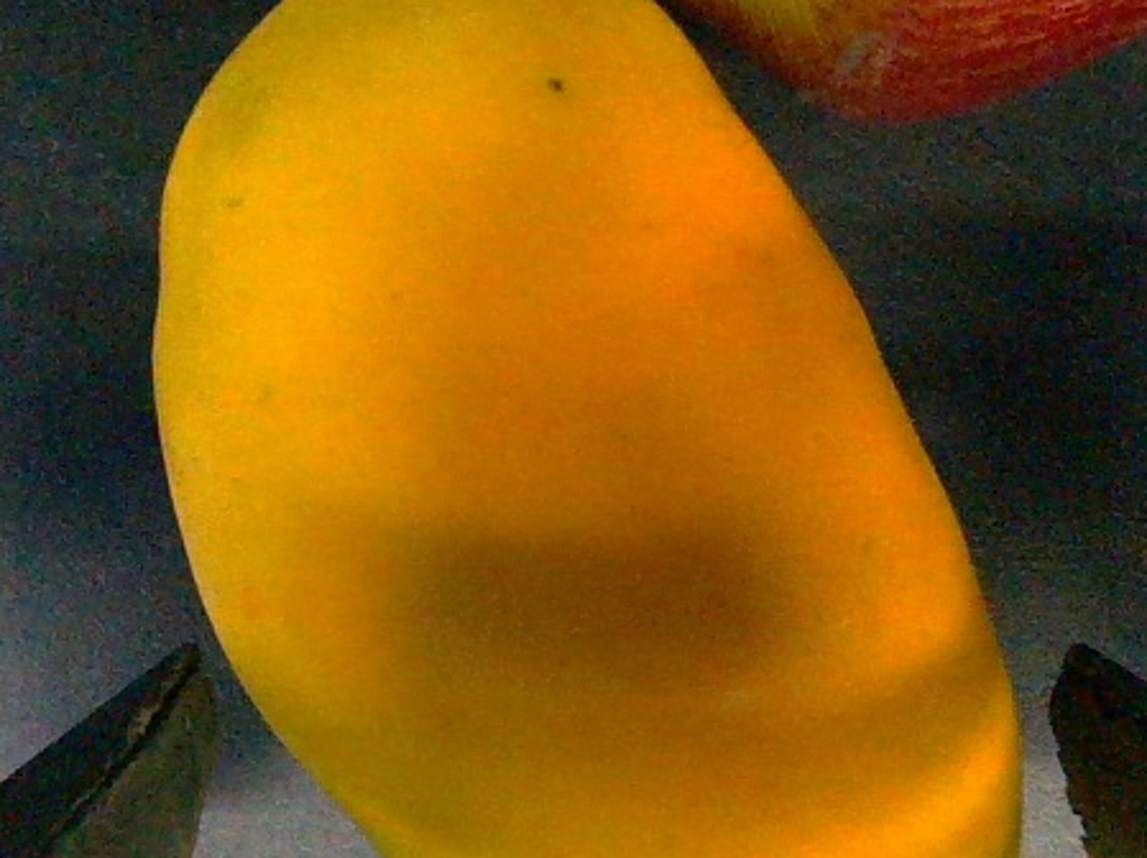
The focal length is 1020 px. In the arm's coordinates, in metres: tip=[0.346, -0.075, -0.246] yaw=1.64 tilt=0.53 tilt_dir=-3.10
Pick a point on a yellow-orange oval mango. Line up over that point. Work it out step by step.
Yellow-orange oval mango: pixel (581, 460)
Spot straight below the gripper: (609, 671)
Offset right in the image ≈ -0.006 m
Offset up in the image ≈ 0.020 m
Image right, in the arm's axes = (cos(yaw), sin(yaw)) = (cos(1.64), sin(1.64)) = (-0.069, 0.998)
Image up, in the arm's axes = (-sin(yaw), cos(yaw)) = (-0.998, -0.069)
Move = offset right × image right + offset up × image up = -0.006 × (-0.069, 0.998) + 0.020 × (-0.998, -0.069) = (-0.020, -0.007) m
New position = tip + move = (0.346, -0.075) + (-0.020, -0.007) = (0.326, -0.082) m
Distance to move = √((-0.020)² + (-0.007)²) = 0.021 m
Lined up before moving (within 0.02 m)? 0.021 ≥ 0.02, so no
